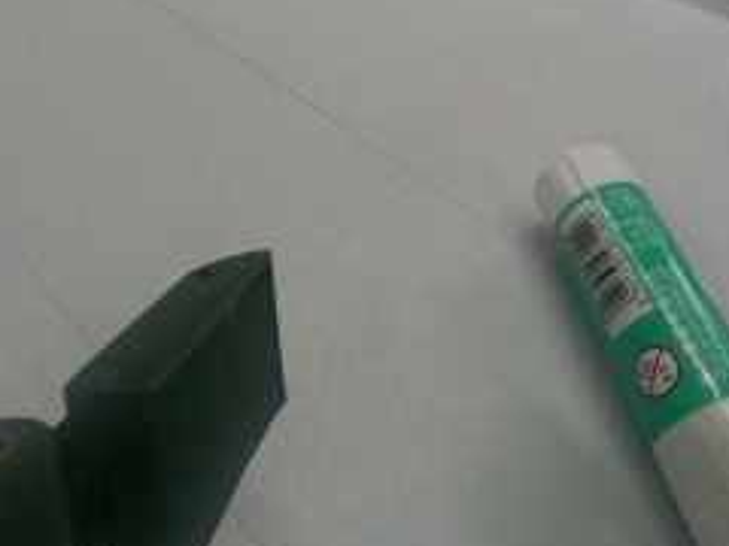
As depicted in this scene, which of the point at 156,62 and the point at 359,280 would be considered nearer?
the point at 359,280

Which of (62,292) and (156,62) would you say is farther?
(156,62)

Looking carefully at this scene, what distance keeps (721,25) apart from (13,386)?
243 millimetres

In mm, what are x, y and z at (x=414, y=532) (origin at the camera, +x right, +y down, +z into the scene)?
(10, 51, 131)

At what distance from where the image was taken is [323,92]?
220mm

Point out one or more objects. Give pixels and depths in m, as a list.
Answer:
- glue stick [678, 356]: 0.119 m

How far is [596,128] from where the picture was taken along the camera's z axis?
7.62 inches

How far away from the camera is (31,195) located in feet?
0.68

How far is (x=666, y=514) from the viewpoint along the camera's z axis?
0.410 ft

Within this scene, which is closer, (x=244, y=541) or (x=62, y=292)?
(x=244, y=541)

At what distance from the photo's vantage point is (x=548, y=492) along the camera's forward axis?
5.17 inches

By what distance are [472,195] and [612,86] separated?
0.07 metres

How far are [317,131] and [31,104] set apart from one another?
0.321ft

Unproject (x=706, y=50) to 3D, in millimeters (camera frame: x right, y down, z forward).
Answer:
(119, -78, 212)

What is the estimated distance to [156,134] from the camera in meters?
0.22

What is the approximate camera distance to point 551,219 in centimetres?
15.6

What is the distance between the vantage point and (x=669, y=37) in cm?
21.8

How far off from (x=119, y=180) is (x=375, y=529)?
0.423 ft
